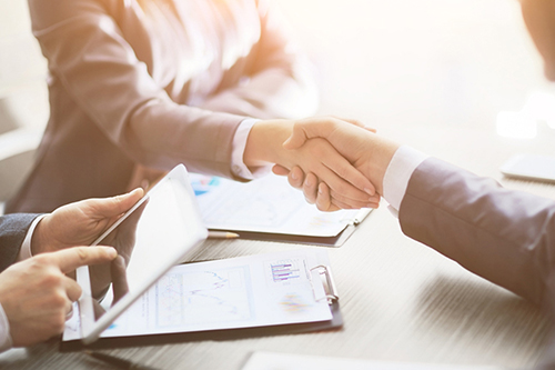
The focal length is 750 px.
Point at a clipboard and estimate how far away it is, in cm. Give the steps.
Position in the image: (236, 332)
Endpoints: (61, 350), (336, 297)
Apparent size = √((336 - 61)² + (350 - 297)²) = 280 px
Actual size ≈ 29.5 cm
Distance = focal length · actual size / apparent size = 750 · 29.5 / 280 = 79.0 cm
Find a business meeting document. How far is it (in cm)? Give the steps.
Position in the image: (226, 296)
Endpoints: (67, 325), (322, 280)
Apparent size = √((322 - 67)² + (325 - 280)²) = 259 px
Actual size ≈ 28.9 cm
Distance = focal length · actual size / apparent size = 750 · 28.9 / 259 = 83.7 cm
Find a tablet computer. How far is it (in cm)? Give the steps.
Position in the image: (139, 251)
Endpoints: (81, 338), (190, 185)
Apparent size = √((190 - 81)² + (338 - 185)²) = 188 px
Actual size ≈ 19.7 cm
Distance = focal length · actual size / apparent size = 750 · 19.7 / 188 = 78.6 cm
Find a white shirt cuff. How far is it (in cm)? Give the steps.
Position in the image: (401, 173)
Endpoints: (389, 202), (412, 148)
Apparent size = √((412 - 389)² + (202 - 148)²) = 59 px
Actual size ≈ 7.1 cm
Distance = focal length · actual size / apparent size = 750 · 7.1 / 59 = 90.3 cm
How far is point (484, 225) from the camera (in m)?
0.794
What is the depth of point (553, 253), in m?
0.750
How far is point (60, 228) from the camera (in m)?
0.914
